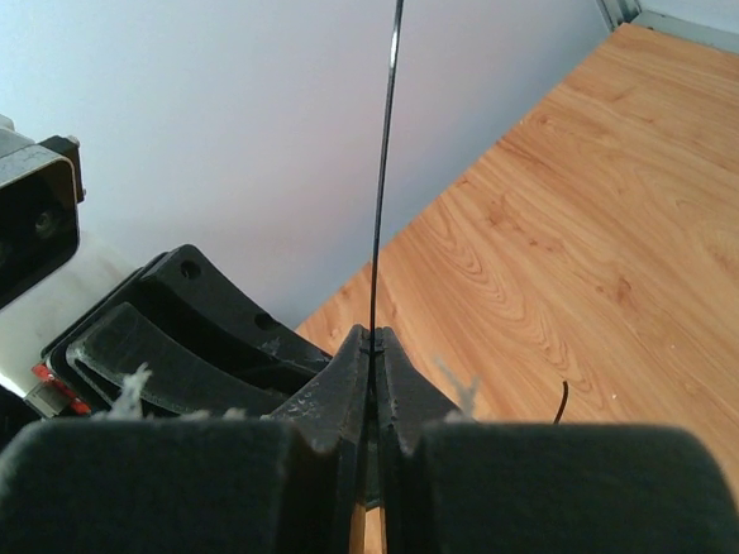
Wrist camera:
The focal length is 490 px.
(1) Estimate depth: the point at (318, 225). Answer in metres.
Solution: Estimated at 0.699 m.
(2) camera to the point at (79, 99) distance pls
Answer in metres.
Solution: The depth is 0.525 m.
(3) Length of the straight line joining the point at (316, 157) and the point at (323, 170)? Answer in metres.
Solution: Approximately 0.020 m.
